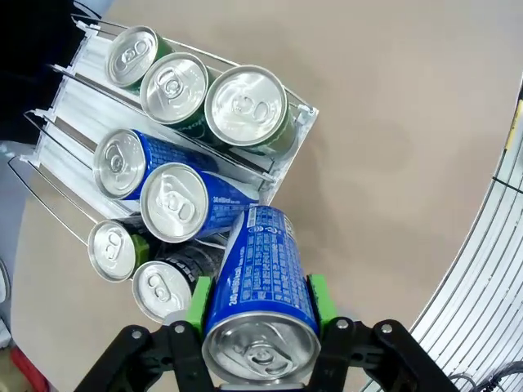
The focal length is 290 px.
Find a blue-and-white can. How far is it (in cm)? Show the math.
Position in the image: (188, 202)
Opposite edges: (187, 239), (207, 171)
Size in pixels = √((207 - 187)² + (239 - 171)²) = 71 px
Real size ≈ 4.6 cm
Distance from the camera = focal length · real size / size in pixels = 290 · 4.6 / 71 = 18.8 cm
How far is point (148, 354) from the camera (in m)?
0.092
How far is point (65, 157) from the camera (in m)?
0.362
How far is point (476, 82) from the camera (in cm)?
27.2
